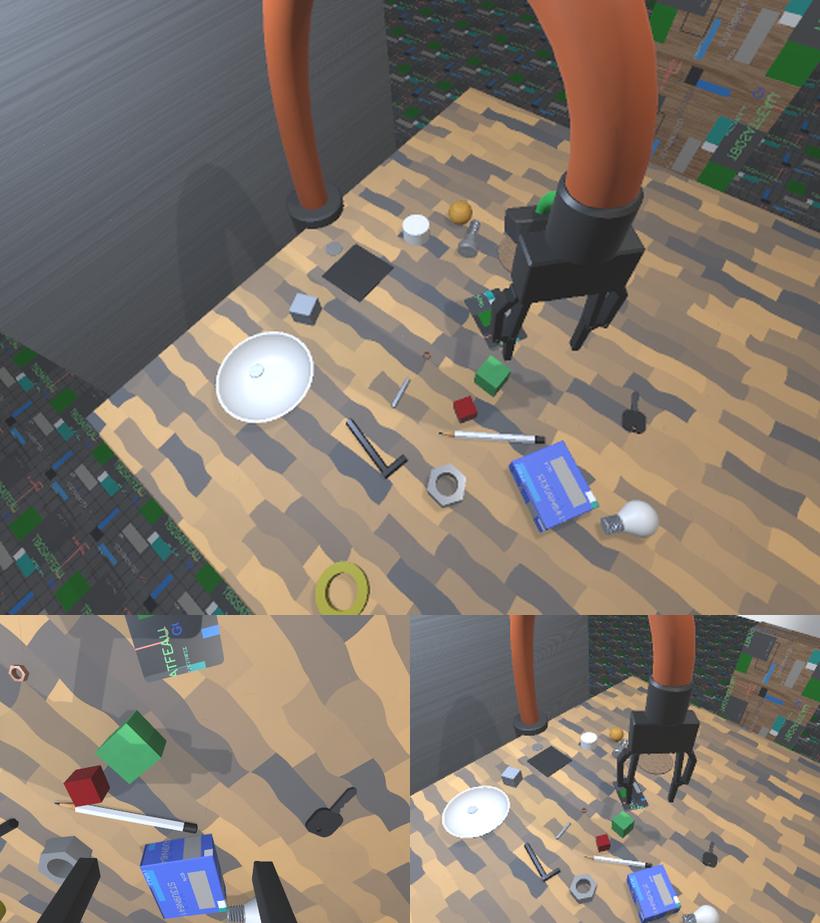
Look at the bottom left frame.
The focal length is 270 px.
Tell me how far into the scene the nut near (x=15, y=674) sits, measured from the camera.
approx. 17.2 cm

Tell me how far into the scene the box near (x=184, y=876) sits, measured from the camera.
approx. 22.5 cm

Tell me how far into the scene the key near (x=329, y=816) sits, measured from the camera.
approx. 22.7 cm

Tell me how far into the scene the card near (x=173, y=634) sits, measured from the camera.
approx. 16.5 cm

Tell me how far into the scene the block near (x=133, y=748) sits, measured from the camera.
approx. 16.7 cm

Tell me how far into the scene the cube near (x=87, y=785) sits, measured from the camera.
approx. 19.0 cm

